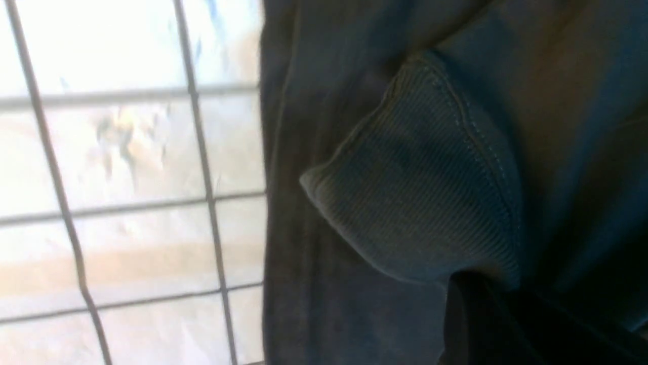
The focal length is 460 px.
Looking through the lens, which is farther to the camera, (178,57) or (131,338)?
(131,338)

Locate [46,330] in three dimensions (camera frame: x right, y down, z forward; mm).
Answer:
(-103, 53, 169)

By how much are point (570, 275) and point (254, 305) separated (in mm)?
115

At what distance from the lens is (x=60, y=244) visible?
0.521ft

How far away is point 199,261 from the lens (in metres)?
0.172

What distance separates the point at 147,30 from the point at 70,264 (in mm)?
86

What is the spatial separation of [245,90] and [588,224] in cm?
12.0

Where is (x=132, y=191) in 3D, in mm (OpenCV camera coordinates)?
(-66, 1, 158)

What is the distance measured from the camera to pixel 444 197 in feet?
0.446

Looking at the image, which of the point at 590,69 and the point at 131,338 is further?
the point at 131,338

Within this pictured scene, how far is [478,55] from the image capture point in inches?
5.68

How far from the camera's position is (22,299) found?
0.163 metres

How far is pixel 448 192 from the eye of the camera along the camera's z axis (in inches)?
5.35

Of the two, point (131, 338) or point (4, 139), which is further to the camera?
point (131, 338)

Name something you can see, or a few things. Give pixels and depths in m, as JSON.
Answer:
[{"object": "ribbed cuff", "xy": [420, 187], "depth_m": 0.137}]

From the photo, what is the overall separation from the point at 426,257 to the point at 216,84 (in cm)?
8.7

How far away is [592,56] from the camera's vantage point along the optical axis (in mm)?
146

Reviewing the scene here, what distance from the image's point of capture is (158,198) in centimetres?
16.0
